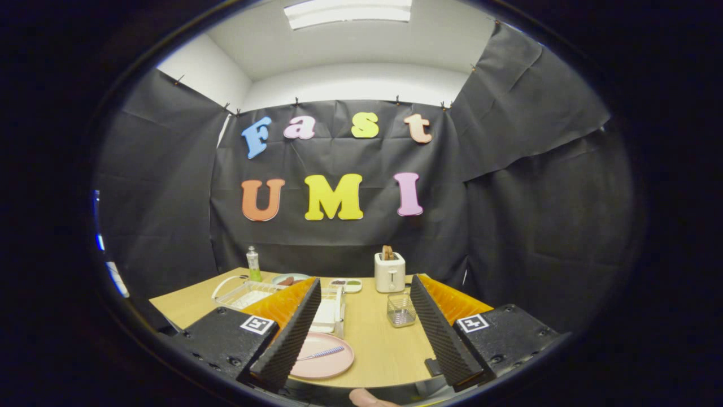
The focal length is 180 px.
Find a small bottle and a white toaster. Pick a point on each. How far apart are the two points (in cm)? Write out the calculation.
Small bottle: at (252, 256), depth ~ 72.5 cm
White toaster: at (390, 273), depth ~ 70.6 cm
Gap in the image plane ~ 65.4 cm
Depth gap = 72.5 - 70.6 = 1.9 cm
Distance = sqrt(gap in the image plane**2 + depth gap**2) = sqrt(65.4**2 + 1.9**2) = 65.4 cm
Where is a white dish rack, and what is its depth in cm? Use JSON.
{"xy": [252, 291], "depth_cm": 56.1}
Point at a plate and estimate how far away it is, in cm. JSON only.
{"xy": [297, 276], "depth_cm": 85.9}
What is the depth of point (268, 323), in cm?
6.2
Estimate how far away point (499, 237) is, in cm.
75.0
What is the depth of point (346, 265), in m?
1.025
